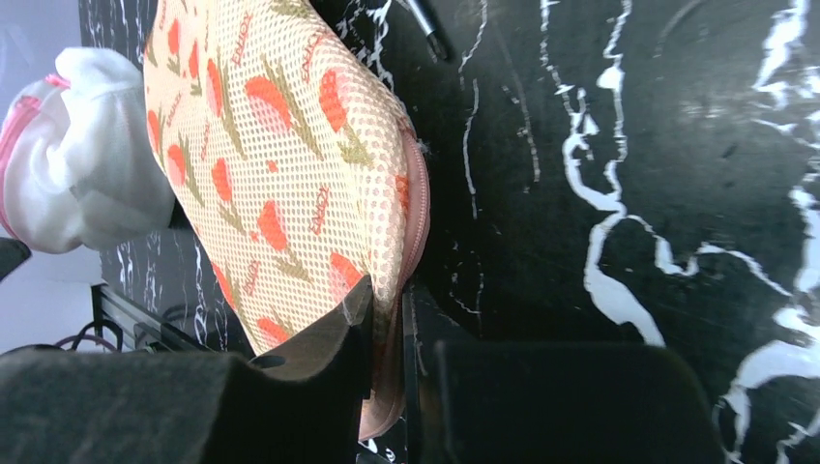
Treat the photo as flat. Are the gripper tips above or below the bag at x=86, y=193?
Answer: Below
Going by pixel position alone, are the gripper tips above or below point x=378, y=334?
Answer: Above
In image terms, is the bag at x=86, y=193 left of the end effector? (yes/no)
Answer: Yes
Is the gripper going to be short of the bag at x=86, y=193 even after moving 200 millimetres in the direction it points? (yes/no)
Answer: No
